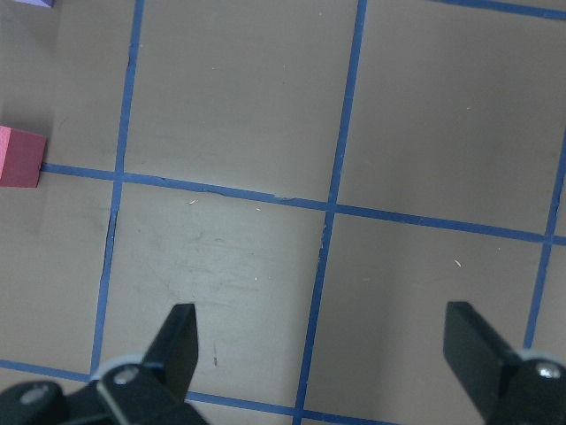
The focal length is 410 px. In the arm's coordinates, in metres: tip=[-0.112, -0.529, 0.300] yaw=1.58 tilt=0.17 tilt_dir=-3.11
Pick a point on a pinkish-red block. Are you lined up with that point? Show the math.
Pinkish-red block: pixel (22, 148)
Going straight down, the gripper lands at: (308, 235)
Offset right in the image ≈ -0.295 m
Offset up in the image ≈ 0.099 m
Image right, in the arm's axes = (cos(yaw), sin(yaw)) = (cos(1.58), sin(1.58)) = (-0.009, 1.000)
Image up, in the arm's axes = (-sin(yaw), cos(yaw)) = (-1.000, -0.009)
Move = offset right × image right + offset up × image up = -0.295 × (-0.009, 1.000) + 0.099 × (-1.000, -0.009) = (-0.096, -0.296) m
New position = tip + move = (-0.112, -0.529) + (-0.096, -0.296) = (-0.208, -0.825) m
Distance to move = √((-0.096)² + (-0.296)²) = 0.311 m
Lined up (within 0.02 m)? 0.311 ≥ 0.02, so no
